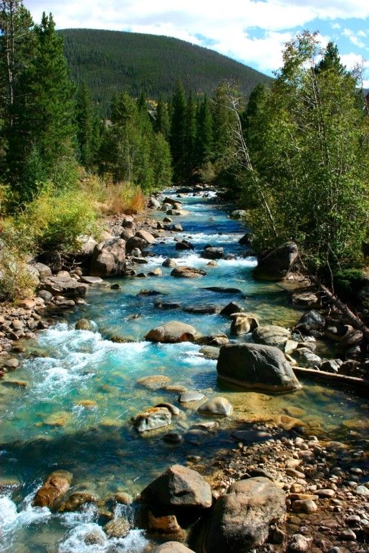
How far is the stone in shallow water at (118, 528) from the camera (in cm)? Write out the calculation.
Opposite edges: (103, 527), (130, 527)
Actual size ≈ 33.2 cm
Size in the image = 130 − 103 = 27 px
Focal length ≈ 470 px
Distance from the camera = focal length × actual size / size in the image = 470 × 33.2 / 27 = 577.9 cm
